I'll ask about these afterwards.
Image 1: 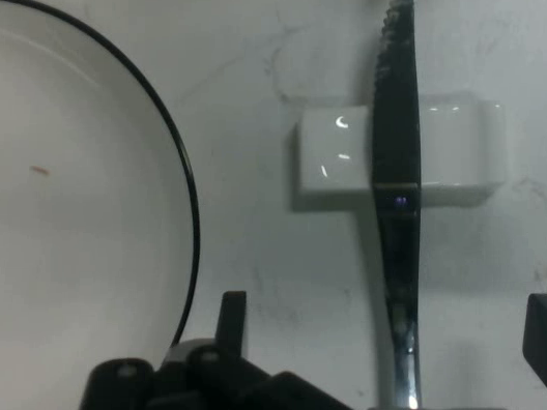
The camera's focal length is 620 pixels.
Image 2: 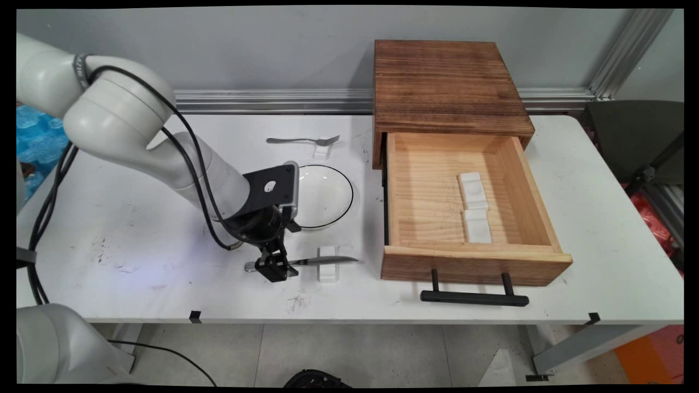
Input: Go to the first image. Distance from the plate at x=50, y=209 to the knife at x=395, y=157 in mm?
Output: ~128mm.
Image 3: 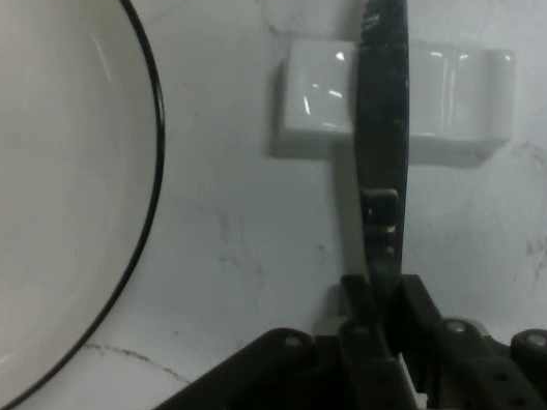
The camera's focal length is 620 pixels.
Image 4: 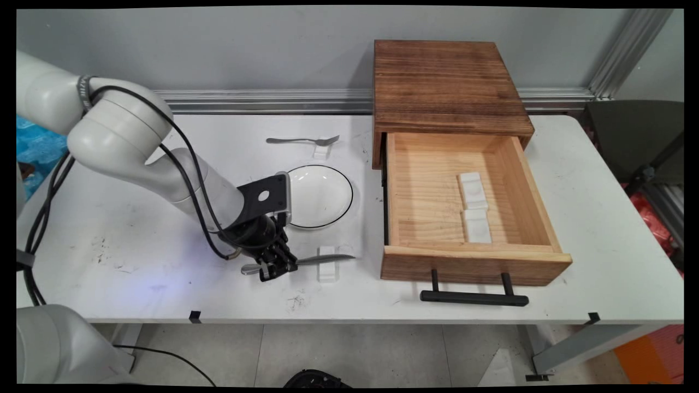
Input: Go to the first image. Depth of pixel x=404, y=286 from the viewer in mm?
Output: ~214mm.
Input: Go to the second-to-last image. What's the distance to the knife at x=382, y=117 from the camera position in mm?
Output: ~190mm.
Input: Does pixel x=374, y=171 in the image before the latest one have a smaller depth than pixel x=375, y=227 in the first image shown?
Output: Yes.
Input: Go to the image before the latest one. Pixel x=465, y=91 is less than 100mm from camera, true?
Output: No.
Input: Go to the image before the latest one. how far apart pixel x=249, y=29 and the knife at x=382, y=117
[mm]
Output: ~57mm.
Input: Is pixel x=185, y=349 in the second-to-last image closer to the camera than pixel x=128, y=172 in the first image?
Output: Yes.
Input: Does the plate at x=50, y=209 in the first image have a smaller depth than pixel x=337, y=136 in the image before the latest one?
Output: No.
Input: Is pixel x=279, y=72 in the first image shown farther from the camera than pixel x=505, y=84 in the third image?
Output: Yes.
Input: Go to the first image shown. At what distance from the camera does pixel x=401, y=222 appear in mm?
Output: ~212mm.
